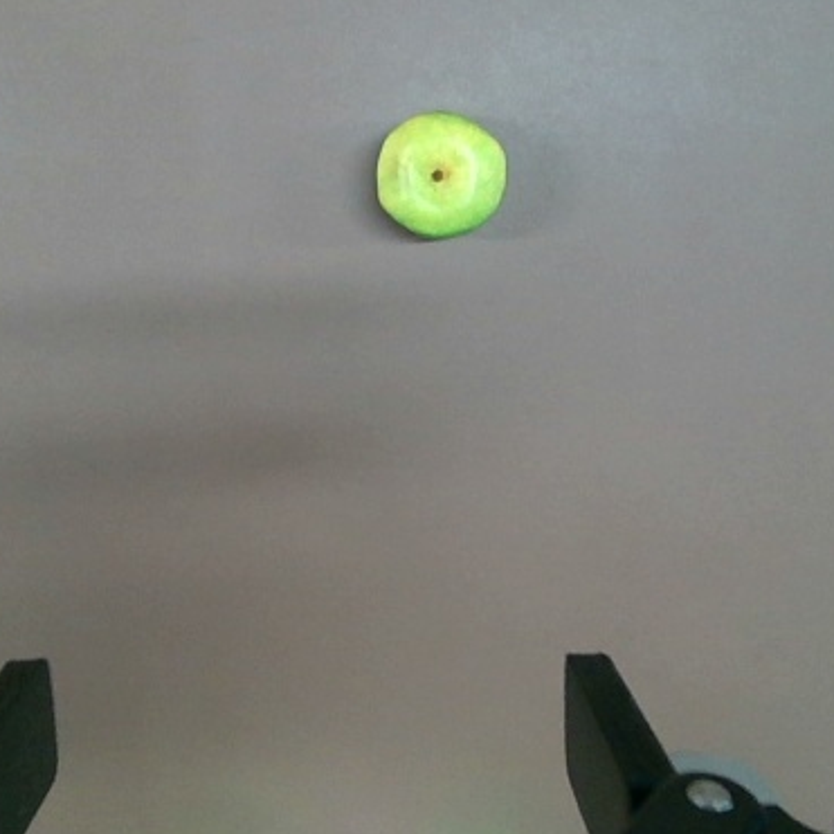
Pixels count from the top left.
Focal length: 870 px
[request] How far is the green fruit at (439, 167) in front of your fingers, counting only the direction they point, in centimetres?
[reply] 35.5 centimetres.
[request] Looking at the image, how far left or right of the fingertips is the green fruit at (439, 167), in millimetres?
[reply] 56 millimetres right.
